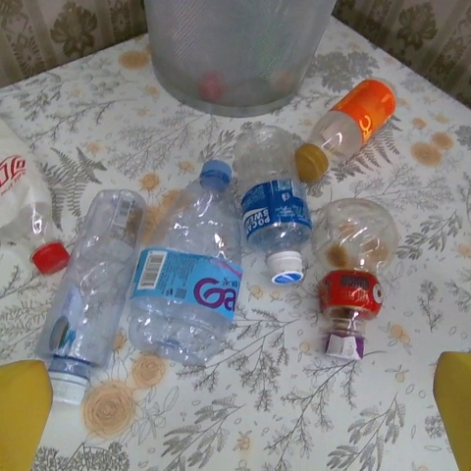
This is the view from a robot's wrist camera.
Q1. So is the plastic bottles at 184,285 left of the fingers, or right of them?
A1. The lateral correction needed for the plastic bottles at 184,285 is to the left.

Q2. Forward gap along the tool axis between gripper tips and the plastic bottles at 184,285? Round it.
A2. Projected onto the approach axis, the distance from the fingertips to the plastic bottles at 184,285 comes to 19 centimetres.

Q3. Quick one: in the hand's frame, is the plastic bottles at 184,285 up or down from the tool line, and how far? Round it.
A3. The up/down move of the end effector in its own frame that lines it up with the plastic bottles at 184,285 is 10 centimetres down.

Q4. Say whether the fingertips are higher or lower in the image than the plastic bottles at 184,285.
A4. In the image, the fingertips appear lower than the plastic bottles at 184,285.

